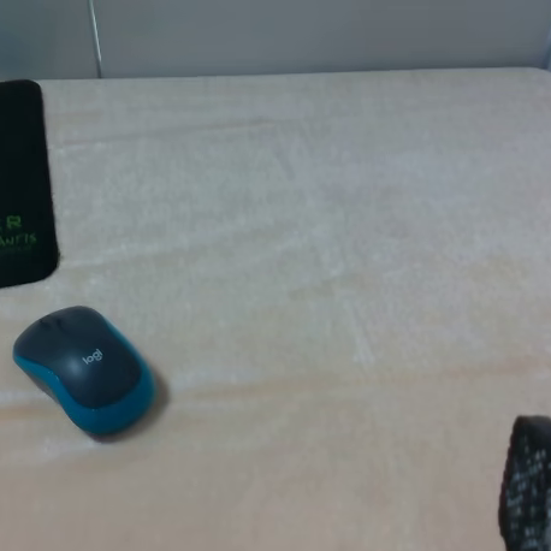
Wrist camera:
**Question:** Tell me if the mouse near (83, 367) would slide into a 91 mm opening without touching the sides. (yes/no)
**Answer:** yes

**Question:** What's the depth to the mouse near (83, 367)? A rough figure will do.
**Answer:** about 16 in

